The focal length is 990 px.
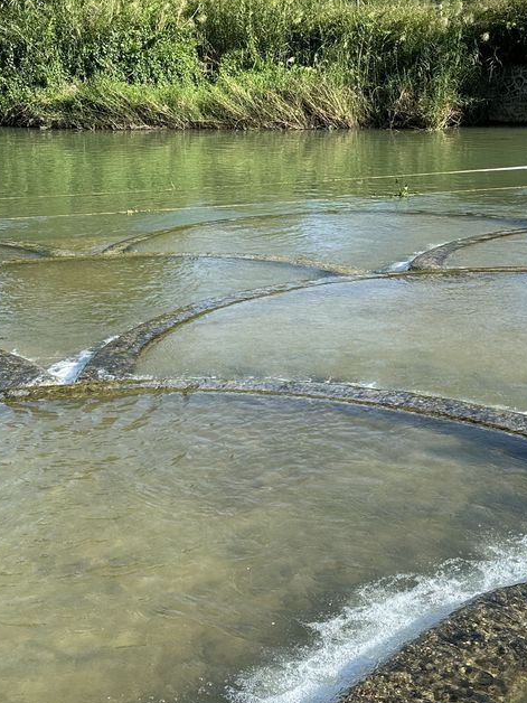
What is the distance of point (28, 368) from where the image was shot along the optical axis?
3.68 meters

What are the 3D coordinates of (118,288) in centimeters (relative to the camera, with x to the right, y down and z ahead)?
(-76, -33, 513)

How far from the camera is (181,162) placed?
40.2ft

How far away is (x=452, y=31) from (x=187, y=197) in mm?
11144

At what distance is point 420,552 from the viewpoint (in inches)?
87.7

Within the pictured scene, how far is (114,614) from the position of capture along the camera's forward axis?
200cm

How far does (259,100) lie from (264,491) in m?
16.3

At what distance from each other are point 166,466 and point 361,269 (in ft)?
9.78

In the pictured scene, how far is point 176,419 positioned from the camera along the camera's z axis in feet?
10.3

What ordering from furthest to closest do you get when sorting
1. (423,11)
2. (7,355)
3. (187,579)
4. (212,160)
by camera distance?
(423,11) > (212,160) > (7,355) > (187,579)

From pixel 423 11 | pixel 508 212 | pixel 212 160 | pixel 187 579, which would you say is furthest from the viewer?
pixel 423 11

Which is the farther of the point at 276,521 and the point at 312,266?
the point at 312,266

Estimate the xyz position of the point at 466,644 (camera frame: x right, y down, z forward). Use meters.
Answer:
(0.37, 0.54, 1.85)

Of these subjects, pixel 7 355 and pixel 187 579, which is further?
pixel 7 355

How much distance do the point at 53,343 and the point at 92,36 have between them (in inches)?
660

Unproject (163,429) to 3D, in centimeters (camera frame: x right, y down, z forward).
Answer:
(-31, 24, 305)

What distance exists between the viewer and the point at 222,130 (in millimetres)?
18283

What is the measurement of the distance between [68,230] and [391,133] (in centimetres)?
1084

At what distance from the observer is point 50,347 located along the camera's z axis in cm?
402

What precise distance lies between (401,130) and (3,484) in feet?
52.9

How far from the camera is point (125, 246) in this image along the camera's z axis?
6467mm

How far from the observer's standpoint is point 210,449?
9.47 feet

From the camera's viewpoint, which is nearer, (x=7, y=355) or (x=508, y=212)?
(x=7, y=355)
